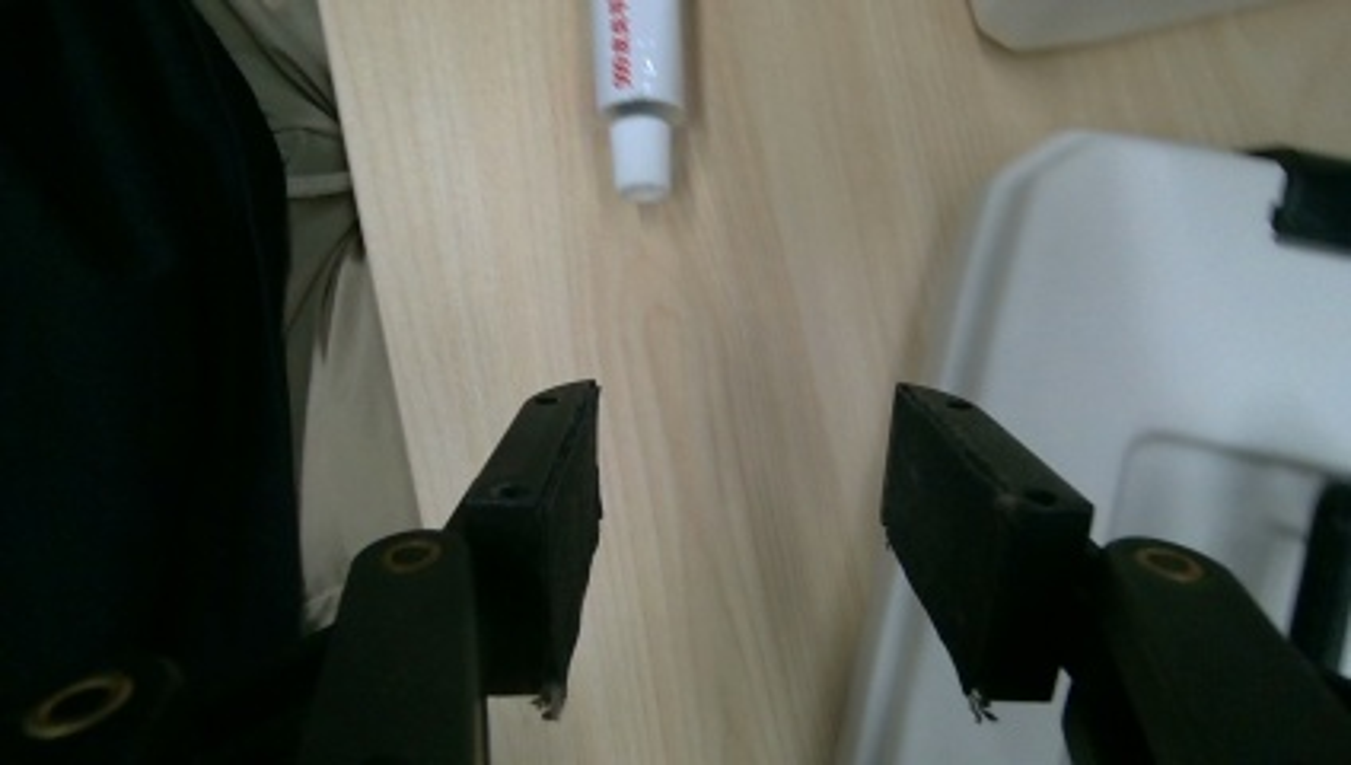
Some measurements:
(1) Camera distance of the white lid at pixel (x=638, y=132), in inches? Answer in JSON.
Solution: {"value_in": 6.3}
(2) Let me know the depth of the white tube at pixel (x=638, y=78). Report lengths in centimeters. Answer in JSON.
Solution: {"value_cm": 15.8}
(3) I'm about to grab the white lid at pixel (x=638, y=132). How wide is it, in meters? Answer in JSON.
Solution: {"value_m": 0.012}
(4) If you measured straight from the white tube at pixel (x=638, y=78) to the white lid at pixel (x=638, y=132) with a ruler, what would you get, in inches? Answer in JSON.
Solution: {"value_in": 0.5}
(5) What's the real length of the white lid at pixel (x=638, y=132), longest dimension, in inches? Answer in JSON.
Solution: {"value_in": 0.8}
